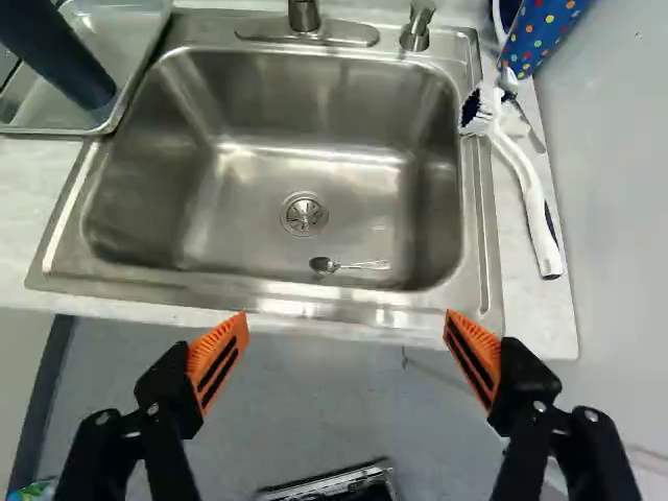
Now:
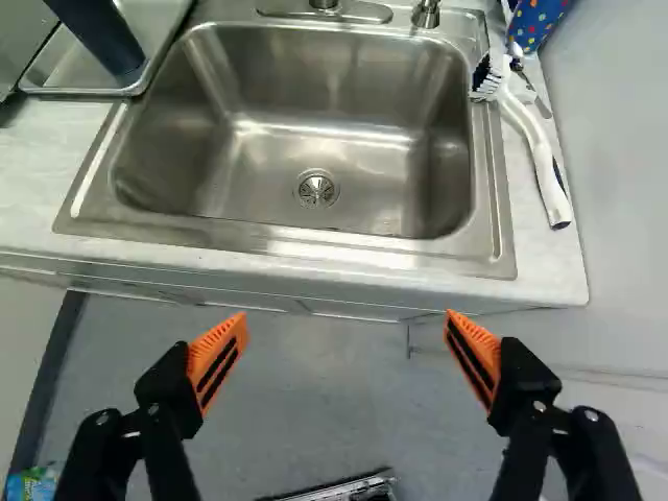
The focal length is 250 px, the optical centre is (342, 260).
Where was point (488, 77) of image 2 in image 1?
[478, 115]
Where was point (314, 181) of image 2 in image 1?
[302, 204]
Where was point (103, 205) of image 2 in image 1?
[76, 258]
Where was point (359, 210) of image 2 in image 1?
[348, 237]
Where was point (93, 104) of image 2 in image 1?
[63, 143]
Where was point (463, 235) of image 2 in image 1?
[452, 285]
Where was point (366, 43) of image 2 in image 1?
[353, 67]
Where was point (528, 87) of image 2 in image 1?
[521, 117]
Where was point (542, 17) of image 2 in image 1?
[538, 43]
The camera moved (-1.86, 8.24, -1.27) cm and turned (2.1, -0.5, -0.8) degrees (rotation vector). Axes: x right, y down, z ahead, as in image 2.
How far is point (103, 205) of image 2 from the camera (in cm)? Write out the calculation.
In image 1: (76, 258)
Lens distortion: small
With the camera's turn undone = (76, 258) rotated by (-2.1, 0.5, 0.8) degrees = (81, 263)
Parallax in y = 263 - 205 = 58 px
Pixels from centre = 263 - 260 = 3 px
Depth = (focal length * move down - pixels from centre * move ahead) / parallax = (250 * 8.24 - 3 * (-1.27)) / 58 = (2060 - (-3.81)) / 58 = 2063.81 / 58 = 35.6 cm
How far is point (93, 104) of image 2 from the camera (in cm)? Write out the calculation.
In image 1: (63, 143)
Lens distortion: too large to triangulate
Depth by eye: about 40.1 cm
